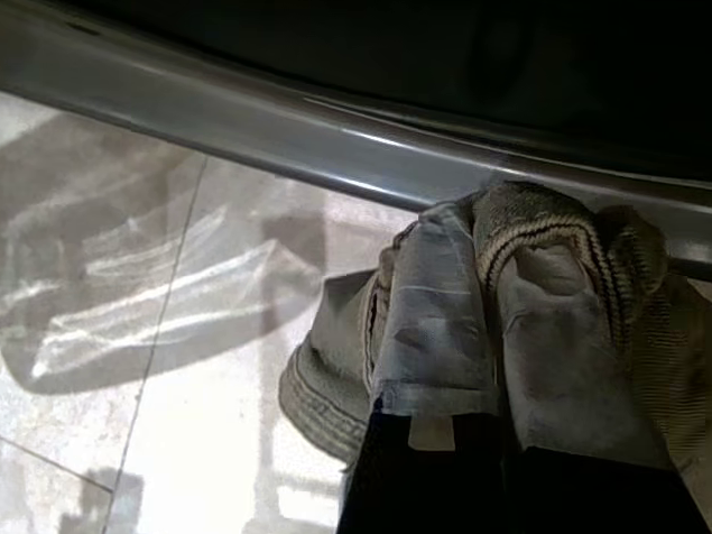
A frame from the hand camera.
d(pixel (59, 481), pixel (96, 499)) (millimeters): 51
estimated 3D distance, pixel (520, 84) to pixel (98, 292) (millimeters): 645
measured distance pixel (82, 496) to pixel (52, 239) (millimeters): 285
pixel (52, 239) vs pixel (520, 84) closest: pixel (520, 84)
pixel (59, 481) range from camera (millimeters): 832
